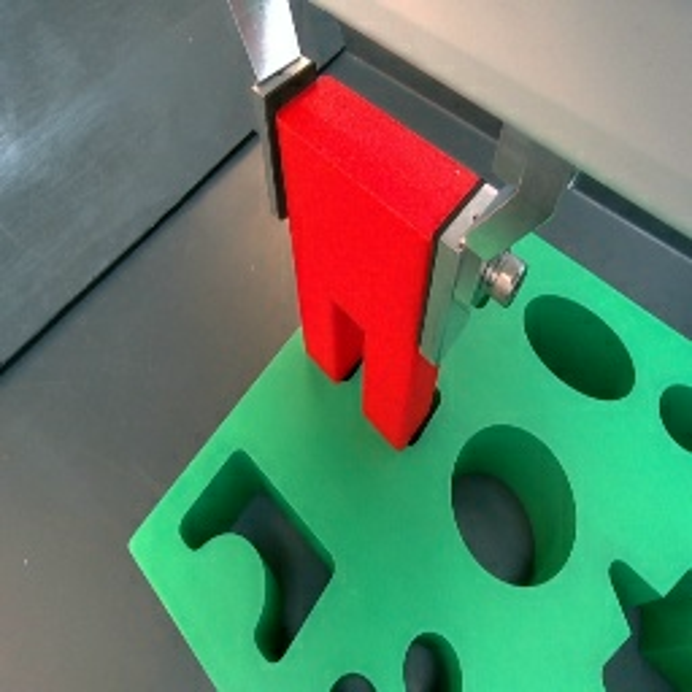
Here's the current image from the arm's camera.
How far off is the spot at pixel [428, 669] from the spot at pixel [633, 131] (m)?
Approximately 0.197 m.

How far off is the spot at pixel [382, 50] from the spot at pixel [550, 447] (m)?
Approximately 0.309 m.

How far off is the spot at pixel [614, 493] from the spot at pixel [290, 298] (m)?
Approximately 0.201 m.

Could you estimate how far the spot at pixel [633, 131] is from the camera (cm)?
About 6.1 cm from the camera.

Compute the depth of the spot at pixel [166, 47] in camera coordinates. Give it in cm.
Somewhere near 32.4 cm.

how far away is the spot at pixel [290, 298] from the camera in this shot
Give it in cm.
The depth is 29.1 cm.

